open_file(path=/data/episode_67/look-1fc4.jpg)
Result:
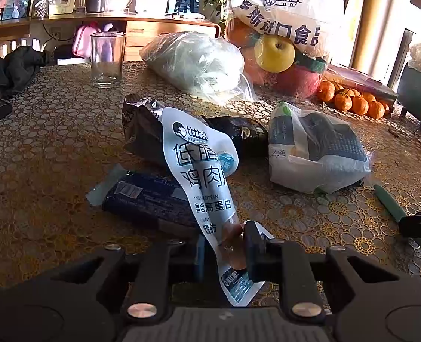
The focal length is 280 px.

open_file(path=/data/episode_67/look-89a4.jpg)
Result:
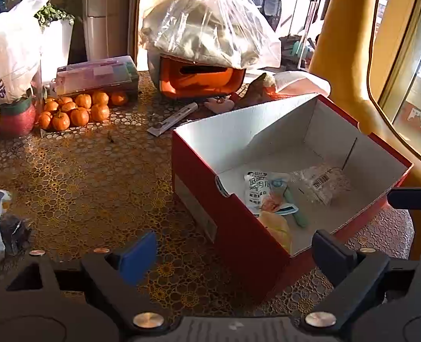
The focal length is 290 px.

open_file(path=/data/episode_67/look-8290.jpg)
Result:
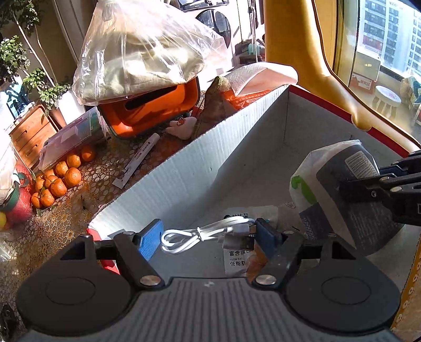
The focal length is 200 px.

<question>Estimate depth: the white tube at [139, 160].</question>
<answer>321 millimetres</answer>
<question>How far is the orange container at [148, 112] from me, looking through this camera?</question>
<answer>337 millimetres</answer>
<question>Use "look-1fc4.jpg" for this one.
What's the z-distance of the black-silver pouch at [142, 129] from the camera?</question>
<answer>196 millimetres</answer>
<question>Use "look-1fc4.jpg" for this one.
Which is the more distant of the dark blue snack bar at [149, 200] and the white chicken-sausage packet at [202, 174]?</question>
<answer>The dark blue snack bar</answer>
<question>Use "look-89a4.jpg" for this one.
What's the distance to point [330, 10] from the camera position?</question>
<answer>610 millimetres</answer>
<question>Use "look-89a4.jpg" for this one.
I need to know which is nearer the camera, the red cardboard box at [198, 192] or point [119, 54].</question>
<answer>The red cardboard box at [198, 192]</answer>
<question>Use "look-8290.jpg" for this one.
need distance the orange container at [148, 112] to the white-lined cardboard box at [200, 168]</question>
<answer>205 millimetres</answer>
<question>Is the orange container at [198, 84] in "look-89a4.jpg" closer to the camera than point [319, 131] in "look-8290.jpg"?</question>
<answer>No</answer>
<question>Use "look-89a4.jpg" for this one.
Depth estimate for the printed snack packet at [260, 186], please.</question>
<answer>422 millimetres</answer>
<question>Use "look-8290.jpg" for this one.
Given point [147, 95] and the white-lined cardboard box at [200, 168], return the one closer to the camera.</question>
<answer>The white-lined cardboard box at [200, 168]</answer>
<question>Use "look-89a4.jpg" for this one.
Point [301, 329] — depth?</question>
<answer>57 millimetres</answer>
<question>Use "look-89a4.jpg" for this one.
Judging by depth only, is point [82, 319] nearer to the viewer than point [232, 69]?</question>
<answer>Yes</answer>
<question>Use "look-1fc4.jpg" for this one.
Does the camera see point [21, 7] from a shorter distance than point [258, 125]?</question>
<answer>No</answer>
